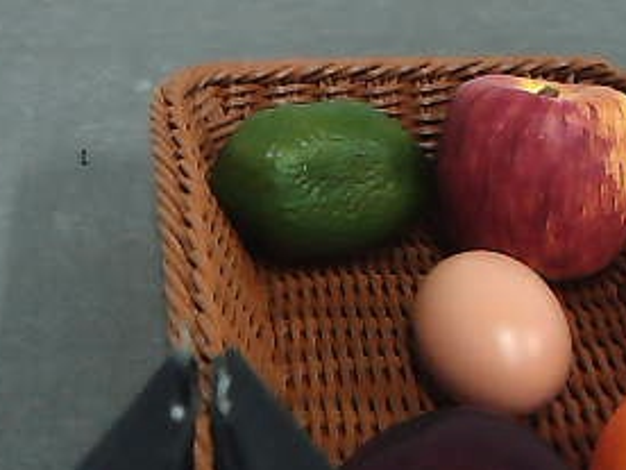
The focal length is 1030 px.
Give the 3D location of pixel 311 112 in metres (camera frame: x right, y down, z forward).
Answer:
(0.000, -0.045, 0.378)

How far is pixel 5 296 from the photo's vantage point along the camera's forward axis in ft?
1.239

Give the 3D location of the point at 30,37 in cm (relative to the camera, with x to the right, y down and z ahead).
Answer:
(-17.1, -11.9, 60.6)

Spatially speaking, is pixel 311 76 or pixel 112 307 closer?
pixel 112 307

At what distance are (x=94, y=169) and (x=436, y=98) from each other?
158mm

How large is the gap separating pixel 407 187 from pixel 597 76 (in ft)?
0.348

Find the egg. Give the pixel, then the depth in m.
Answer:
(491, 330), 0.305 m

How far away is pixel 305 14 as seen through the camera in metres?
0.661

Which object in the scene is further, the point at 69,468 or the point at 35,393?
the point at 35,393

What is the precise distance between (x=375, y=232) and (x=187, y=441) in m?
0.272

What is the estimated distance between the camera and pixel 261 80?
0.414 meters

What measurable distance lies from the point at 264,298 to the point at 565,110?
12.1cm

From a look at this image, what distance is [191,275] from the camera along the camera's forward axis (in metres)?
0.287

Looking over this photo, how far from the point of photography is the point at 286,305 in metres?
0.367

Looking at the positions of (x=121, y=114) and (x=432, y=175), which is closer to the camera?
(x=432, y=175)

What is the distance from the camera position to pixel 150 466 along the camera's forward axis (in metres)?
0.099

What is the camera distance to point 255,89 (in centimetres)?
41.5

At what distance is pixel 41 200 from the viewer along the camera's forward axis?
439 millimetres
